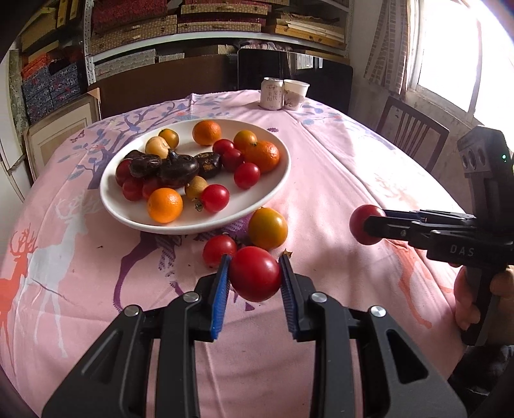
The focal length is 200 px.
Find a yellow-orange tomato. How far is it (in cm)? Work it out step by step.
Location: (267, 228)
Opposite edges: (249, 220), (286, 238)
Span in pixels = sqrt((286 - 249)^2 + (238 - 220)^2) = 41 px
True span ≈ 3.7 cm
Distance from the camera = focal length * true span / span in pixels = 200 * 3.7 / 41 = 18.0 cm
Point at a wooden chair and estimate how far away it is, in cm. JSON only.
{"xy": [413, 135], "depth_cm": 65.7}
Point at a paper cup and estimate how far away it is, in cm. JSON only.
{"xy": [296, 95], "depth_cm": 47.6}
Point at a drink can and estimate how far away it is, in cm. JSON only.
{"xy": [271, 94], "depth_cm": 46.8}
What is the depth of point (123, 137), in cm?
35.9
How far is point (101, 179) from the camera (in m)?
0.20
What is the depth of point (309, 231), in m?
0.21
